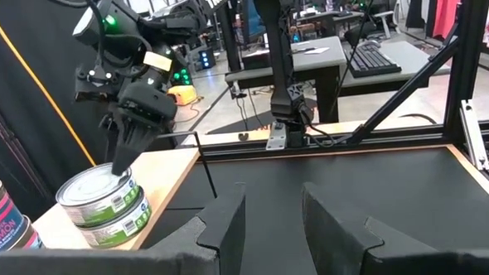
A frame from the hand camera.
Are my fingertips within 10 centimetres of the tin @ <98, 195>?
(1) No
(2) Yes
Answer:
1
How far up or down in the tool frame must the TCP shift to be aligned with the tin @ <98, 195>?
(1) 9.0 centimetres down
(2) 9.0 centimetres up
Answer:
1
